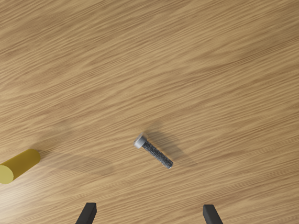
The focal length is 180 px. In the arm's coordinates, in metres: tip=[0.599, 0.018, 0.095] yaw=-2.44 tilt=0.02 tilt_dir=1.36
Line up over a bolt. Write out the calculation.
Bolt: at (151, 150)
Where the gripper would land: (151, 149)
Offset right in the image ≈ 0.001 m
Offset up in the image ≈ -0.001 m
Image right, in the arm's axes = (cos(yaw), sin(yaw)) = (cos(-2.44), sin(-2.44)) = (-0.764, -0.645)
Image up, in the arm's axes = (-sin(yaw), cos(yaw)) = (0.645, -0.764)
Move = offset right × image right + offset up × image up = 0.001 × (-0.764, -0.645) + (-0.001) × (0.645, -0.764) = (-0.001, 0.000) m
Goal = tip + move = (0.599, 0.018) + (-0.001, 0.000) = (0.598, 0.018) m
Distance to move = √((-0.001)² + 0.000²) = 0.001 m
Lined up before moving (within 0.02 m)? 0.001 < 0.02, so yes
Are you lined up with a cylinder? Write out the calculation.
Cylinder: at (16, 166)
Where the gripper would land: (151, 149)
Offset right in the image ≈ -0.166 m
Offset up in the image ≈ -0.015 m
Image right, in the arm's axes = (cos(yaw), sin(yaw)) = (cos(-2.44), sin(-2.44)) = (-0.764, -0.645)
Image up, in the arm's axes = (-sin(yaw), cos(yaw)) = (0.645, -0.764)
Move = offset right × image right + offset up × image up = -0.166 × (-0.764, -0.645) + (-0.015) × (0.645, -0.764) = (0.117, 0.119) m
Goal = tip + move = (0.599, 0.018) + (0.117, 0.119) = (0.716, 0.137) m
Distance to move = √(0.117² + 0.119²) = 0.167 m
Lined up (within 0.02 m)? 0.167 ≥ 0.02, so no
